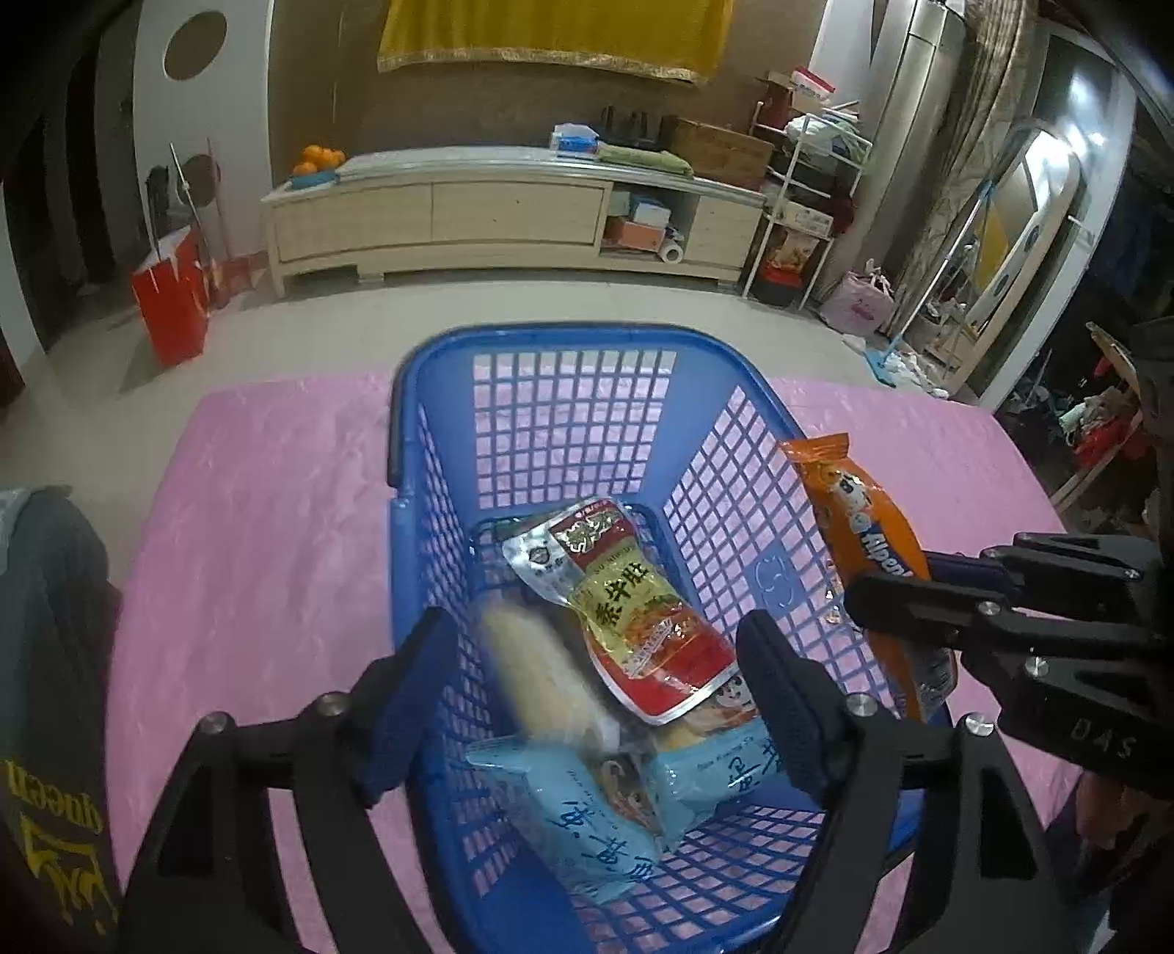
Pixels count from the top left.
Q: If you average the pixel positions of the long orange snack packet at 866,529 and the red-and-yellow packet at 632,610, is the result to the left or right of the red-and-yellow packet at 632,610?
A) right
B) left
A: A
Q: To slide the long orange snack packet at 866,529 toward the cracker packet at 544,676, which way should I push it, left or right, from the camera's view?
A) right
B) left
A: B
